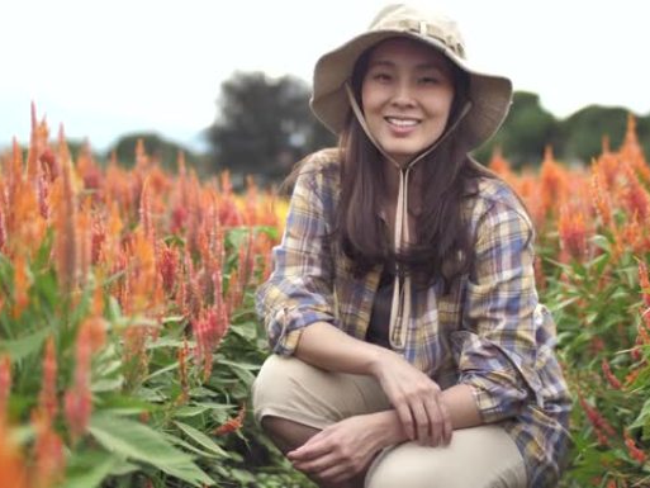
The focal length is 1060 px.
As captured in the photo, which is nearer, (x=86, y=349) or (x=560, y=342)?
(x=86, y=349)

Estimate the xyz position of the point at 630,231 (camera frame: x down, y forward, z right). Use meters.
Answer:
(-0.04, 3.65, 1.06)

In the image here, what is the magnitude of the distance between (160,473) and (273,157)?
22.8m

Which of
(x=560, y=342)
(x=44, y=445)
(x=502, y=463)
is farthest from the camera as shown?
(x=560, y=342)

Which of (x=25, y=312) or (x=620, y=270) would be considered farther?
(x=620, y=270)

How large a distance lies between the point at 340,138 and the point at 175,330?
1.03 meters

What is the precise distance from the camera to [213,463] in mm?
2974

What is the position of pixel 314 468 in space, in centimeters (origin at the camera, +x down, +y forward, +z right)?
(56, 268, -3)

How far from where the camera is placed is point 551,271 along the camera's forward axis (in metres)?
5.19

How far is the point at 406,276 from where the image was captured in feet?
10.1

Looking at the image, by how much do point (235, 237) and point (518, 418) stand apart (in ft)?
4.42

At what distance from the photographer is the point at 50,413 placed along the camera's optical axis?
4.91 feet

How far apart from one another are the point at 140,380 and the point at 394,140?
127cm

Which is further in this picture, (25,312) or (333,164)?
(333,164)

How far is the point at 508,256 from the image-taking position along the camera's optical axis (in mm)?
2921

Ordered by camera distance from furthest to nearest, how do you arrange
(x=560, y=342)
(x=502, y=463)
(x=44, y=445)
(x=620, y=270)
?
(x=560, y=342) → (x=620, y=270) → (x=502, y=463) → (x=44, y=445)

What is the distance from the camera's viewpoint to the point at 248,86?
84.1 feet

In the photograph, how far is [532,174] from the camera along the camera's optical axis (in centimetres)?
719

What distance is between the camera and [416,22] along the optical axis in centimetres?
296

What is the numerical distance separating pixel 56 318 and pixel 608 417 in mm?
2361

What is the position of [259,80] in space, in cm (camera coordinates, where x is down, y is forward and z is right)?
(-391, 2551, -158)

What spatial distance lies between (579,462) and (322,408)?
1.03 metres

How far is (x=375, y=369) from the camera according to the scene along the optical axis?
2.74 metres
